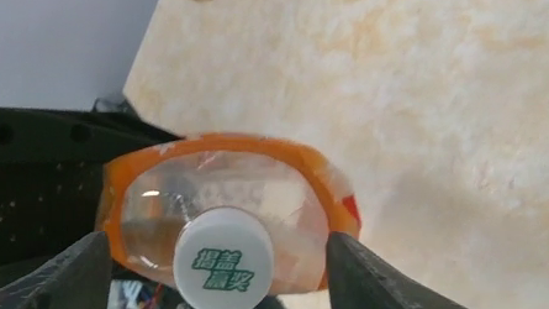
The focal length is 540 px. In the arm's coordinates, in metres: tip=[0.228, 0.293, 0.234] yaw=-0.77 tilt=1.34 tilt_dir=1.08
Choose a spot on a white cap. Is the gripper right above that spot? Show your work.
White cap: at (223, 245)
Going straight down, the gripper lands at: (232, 241)
Gap right in the image ≈ -0.002 m
Gap up in the image ≈ -0.001 m
Image right, in the arm's axes = (cos(yaw), sin(yaw)) = (cos(-0.77), sin(-0.77)) = (0.718, -0.696)
Image up, in the arm's axes = (-sin(yaw), cos(yaw)) = (0.696, 0.718)
Move = gap right × image right + gap up × image up = -0.002 × (0.718, -0.696) + (-0.001) × (0.696, 0.718) = (-0.002, 0.001) m
New position = tip + move = (0.228, 0.293) + (-0.002, 0.001) = (0.226, 0.294) m
Length of the move = √((-0.002)² + 0.001²) = 0.002 m
Lined up (within 0.02 m)? 0.002 < 0.02, so yes
